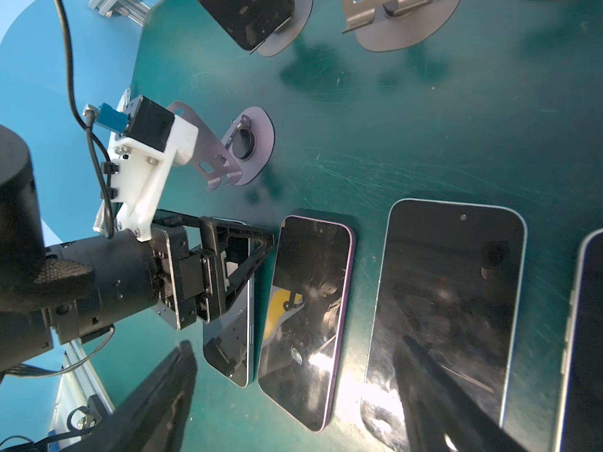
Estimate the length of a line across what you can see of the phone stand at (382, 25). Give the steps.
Physical span ≈ 6.9 cm
Opposite edges: (346, 25), (442, 25)
Span in pixels = 442 − 346 = 96 px
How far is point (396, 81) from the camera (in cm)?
19.6
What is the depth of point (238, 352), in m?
0.25
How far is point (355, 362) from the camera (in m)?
0.18
